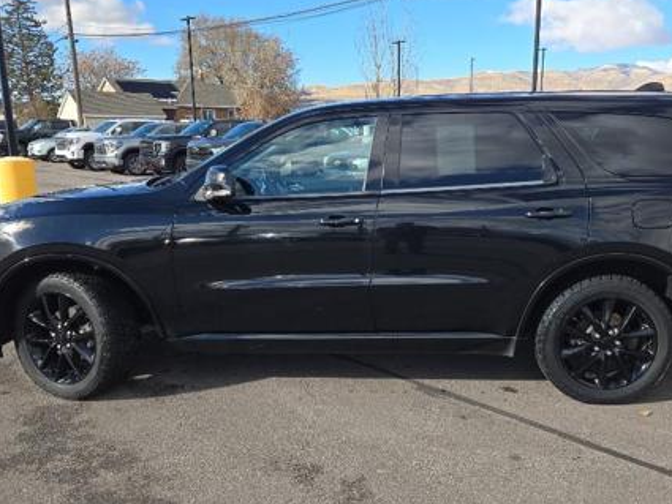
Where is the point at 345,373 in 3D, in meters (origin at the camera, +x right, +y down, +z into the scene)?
(0.07, 0.82, 4.65)

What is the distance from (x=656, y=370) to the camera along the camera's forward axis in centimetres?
400

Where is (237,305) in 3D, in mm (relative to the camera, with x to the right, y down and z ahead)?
(-574, 318, 4125)

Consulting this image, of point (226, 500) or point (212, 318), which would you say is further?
point (212, 318)

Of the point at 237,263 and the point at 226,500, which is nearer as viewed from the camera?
the point at 226,500

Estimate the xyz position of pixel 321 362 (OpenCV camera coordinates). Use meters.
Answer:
(-0.10, 0.78, 4.87)

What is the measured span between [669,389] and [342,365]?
2148 millimetres

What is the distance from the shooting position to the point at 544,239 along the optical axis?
391 cm

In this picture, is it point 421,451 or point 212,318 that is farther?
point 212,318

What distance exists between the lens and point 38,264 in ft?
14.0

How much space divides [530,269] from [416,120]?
3.58 feet

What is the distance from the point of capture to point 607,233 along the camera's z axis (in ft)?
12.7

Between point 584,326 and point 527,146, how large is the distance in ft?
3.69

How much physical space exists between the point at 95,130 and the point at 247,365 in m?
25.9

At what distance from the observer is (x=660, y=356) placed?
157 inches

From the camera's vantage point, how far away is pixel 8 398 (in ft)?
14.4

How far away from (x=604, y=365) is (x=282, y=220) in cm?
211

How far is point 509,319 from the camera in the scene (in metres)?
4.04

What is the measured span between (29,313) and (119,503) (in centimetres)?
171

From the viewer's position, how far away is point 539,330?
4.07 meters

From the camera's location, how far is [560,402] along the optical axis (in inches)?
162
